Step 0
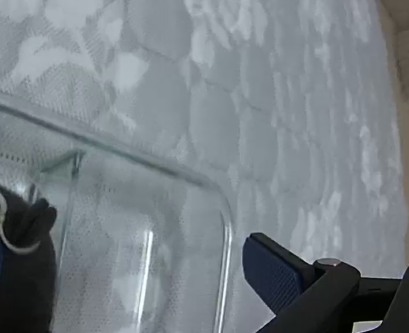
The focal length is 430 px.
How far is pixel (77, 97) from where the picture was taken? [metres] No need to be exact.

Roughly 0.26 meters.

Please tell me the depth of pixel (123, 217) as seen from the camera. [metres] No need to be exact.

Pixel (123, 217) sits about 0.28 meters away.

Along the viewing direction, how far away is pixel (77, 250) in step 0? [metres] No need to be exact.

Maybe 0.25 meters.

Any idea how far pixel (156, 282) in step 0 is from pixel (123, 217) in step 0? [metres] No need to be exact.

Looks like 0.05 meters.

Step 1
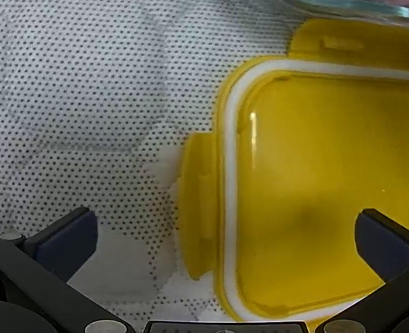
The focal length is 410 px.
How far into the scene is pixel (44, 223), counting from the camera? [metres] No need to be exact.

Estimated at 0.17 meters.

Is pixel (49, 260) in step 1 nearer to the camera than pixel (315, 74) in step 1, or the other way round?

Pixel (49, 260) in step 1, I think.

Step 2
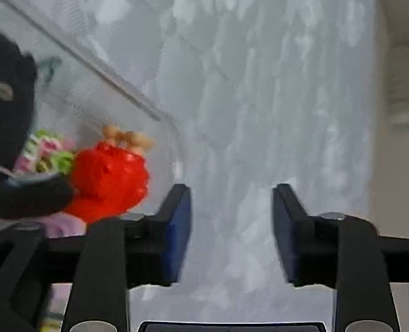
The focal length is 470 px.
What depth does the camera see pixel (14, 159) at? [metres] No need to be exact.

Somewhere near 0.20 meters.

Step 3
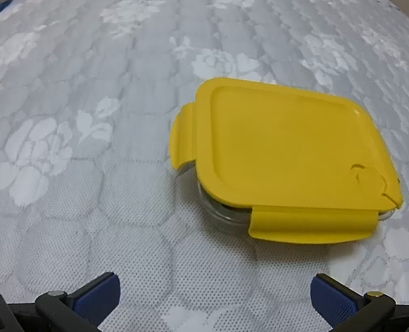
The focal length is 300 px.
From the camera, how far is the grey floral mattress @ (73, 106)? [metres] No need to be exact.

Depth: 0.36 meters.

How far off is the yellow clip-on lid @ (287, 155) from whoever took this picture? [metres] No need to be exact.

Approximately 0.25 meters.

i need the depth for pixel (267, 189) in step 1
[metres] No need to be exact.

0.20 meters from the camera.

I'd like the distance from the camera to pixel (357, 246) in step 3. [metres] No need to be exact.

Roughly 0.27 meters.

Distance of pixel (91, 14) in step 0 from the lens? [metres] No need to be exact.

That's 0.28 meters.

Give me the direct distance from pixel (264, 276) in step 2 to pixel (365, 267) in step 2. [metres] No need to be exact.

It comes to 0.47 meters.

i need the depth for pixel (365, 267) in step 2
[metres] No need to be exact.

0.08 meters or so.

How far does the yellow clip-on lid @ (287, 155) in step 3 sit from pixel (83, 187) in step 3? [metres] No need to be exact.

It comes to 0.20 meters.

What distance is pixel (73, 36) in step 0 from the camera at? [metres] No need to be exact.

It's about 0.27 meters away.

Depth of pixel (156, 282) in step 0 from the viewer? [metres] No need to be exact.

Maybe 0.29 meters.

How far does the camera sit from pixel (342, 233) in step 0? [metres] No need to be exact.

It's 0.56 meters away.

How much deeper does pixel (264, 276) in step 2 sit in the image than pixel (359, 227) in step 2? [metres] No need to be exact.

Depth difference is 0.43 meters.

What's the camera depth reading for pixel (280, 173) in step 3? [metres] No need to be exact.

I'd say 0.23 meters.

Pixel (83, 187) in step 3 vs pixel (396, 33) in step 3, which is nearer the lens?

The nearer one is pixel (83, 187) in step 3.

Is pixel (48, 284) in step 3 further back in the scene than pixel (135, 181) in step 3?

no

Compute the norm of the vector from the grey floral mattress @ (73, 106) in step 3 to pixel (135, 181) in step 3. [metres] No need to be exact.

Straight line: 0.15 meters.

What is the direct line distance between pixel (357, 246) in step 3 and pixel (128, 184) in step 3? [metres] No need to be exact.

It comes to 0.24 meters.

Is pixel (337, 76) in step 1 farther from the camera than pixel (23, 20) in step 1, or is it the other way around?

That's pixel (337, 76) in step 1.

